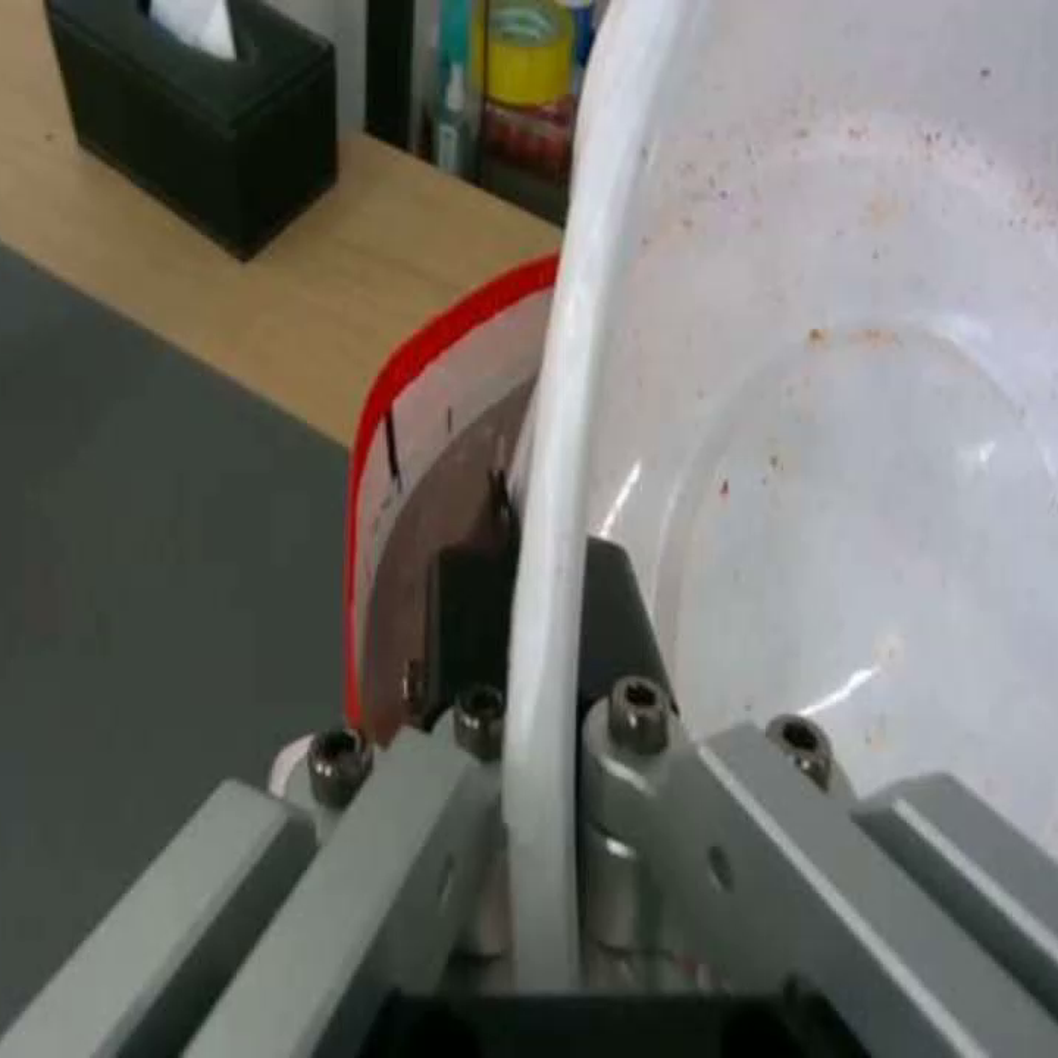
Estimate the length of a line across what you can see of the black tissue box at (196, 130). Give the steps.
Real size ≈ 22.6 cm
Endpoints: (75, 130), (335, 130)
Apparent size = 335 − 75 = 260 px
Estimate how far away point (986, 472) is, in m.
0.165
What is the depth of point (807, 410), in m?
0.166
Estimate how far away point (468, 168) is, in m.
0.893
